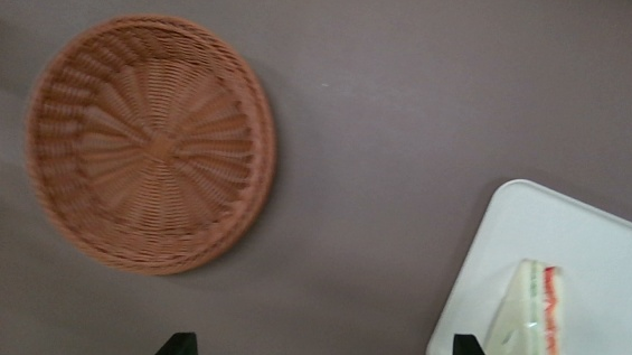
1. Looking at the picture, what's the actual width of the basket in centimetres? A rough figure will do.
About 29 cm
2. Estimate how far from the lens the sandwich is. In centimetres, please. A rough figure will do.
About 51 cm
